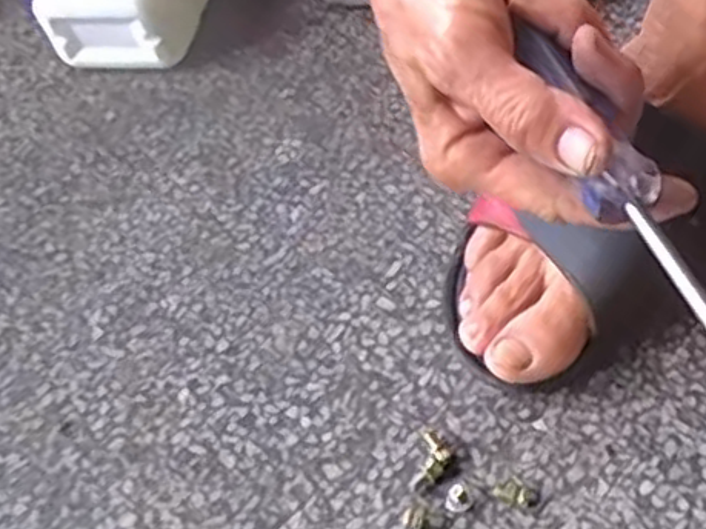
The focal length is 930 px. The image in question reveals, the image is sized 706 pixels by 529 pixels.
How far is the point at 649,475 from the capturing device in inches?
13.89

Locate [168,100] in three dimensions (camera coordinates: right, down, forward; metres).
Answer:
(-0.099, -0.093, 0.551)

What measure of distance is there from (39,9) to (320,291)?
23.1 cm

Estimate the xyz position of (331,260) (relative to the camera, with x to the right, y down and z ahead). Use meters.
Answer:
(-0.007, -0.003, 0.451)

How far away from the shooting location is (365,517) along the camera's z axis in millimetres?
372

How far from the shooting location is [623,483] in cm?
35.3

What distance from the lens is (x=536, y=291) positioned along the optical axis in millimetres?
371

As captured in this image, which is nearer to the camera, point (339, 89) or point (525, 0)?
point (525, 0)

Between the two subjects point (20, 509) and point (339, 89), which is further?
point (339, 89)

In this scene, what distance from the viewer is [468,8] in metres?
0.289

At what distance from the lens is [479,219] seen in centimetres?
39.8

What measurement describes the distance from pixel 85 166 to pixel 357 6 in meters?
0.178

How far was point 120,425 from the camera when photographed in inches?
16.64

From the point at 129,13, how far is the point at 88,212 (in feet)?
0.363

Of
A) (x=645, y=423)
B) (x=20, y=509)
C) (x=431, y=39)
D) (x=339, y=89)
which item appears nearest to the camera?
(x=431, y=39)

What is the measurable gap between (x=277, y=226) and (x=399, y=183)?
0.062 meters

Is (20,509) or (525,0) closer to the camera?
(525,0)

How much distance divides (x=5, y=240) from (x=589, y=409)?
0.300 metres

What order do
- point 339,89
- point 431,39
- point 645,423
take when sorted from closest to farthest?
point 431,39, point 645,423, point 339,89

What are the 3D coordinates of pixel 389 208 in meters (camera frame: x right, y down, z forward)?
(0.020, -0.028, 0.464)

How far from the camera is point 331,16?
1.870ft

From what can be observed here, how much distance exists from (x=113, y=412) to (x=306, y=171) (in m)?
0.145

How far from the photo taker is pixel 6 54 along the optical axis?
60.8 centimetres
